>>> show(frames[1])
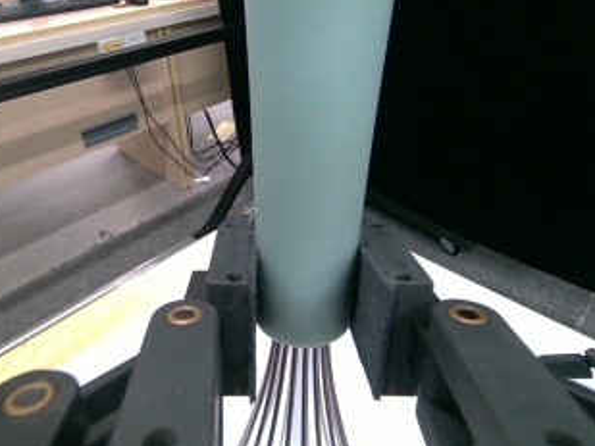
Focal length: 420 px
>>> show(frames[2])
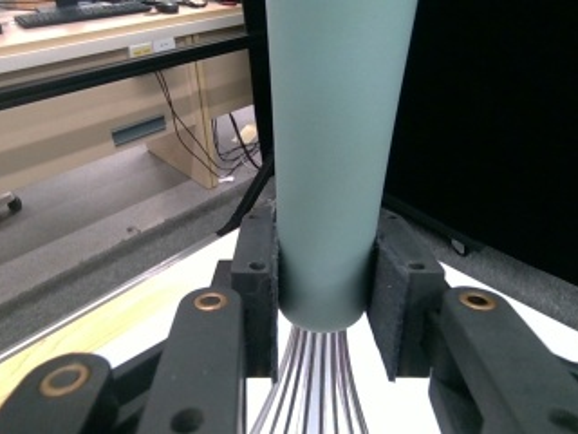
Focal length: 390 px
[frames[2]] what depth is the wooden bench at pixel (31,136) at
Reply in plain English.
The camera is 119.8 cm from the wooden bench at pixel (31,136).
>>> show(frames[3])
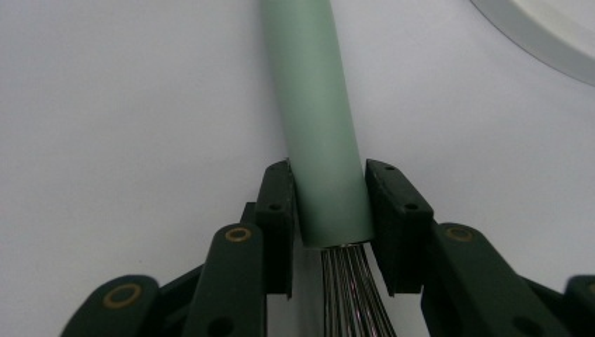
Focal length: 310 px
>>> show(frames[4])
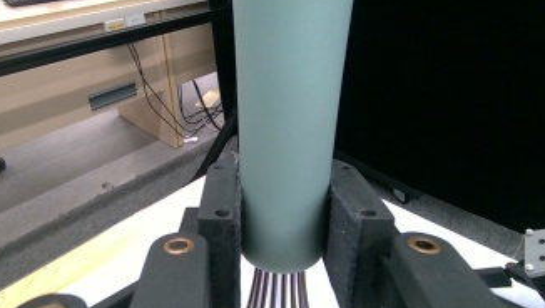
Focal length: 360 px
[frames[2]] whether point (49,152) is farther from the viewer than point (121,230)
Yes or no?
no
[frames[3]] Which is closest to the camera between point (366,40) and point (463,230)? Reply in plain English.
That's point (463,230).
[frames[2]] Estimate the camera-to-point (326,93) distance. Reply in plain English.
Its depth is about 7.1 cm.
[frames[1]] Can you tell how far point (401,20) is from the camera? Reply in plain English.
I'd say 113.3 cm.
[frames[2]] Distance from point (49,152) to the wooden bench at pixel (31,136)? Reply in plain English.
Estimated: 7.4 cm.
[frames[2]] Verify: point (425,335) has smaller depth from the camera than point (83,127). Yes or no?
yes
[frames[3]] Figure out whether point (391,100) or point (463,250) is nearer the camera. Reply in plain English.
Should be point (463,250).
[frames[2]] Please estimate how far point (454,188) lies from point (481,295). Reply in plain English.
approx 132.4 cm
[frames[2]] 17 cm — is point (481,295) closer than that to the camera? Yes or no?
yes
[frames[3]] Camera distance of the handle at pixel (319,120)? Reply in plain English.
I'd estimate 8.2 cm.
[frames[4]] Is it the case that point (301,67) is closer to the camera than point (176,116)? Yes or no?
yes
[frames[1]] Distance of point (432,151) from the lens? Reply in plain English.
Depth: 130.3 cm.
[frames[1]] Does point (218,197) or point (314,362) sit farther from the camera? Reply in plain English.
Point (218,197) is deeper.
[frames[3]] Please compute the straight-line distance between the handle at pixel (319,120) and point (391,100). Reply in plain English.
My estimate is 5.1 cm.
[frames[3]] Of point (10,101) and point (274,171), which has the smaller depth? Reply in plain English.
Point (274,171) is closer to the camera.
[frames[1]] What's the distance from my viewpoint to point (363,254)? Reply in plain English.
The camera is 9.3 cm from point (363,254).
